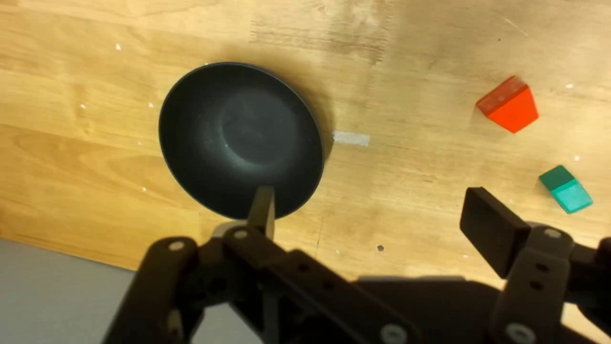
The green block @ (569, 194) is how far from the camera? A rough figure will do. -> 14 in
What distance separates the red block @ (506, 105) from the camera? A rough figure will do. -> 13 in
